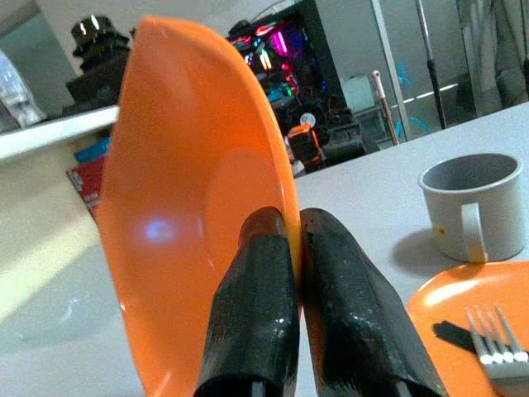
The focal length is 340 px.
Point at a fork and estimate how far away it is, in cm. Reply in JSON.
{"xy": [506, 364], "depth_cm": 20.5}
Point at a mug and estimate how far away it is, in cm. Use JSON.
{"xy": [473, 192], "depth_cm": 28.5}
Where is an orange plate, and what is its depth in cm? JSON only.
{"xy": [162, 256], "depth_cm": 20.9}
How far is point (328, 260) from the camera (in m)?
0.068
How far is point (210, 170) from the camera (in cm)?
18.0
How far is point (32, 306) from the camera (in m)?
0.623
